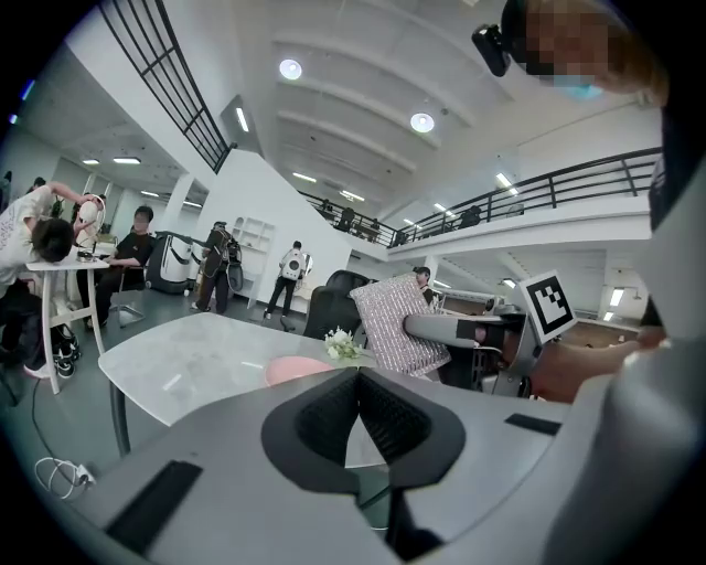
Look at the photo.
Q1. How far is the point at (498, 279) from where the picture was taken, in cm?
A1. 413 cm from the camera.

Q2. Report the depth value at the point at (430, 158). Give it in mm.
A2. The camera is 4141 mm from the point at (430, 158).

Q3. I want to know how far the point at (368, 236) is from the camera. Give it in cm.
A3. That's 600 cm.

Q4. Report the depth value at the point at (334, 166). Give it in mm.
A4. About 5277 mm.

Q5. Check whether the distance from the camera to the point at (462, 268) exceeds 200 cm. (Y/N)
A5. Y.

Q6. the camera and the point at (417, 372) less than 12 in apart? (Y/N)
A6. Y.

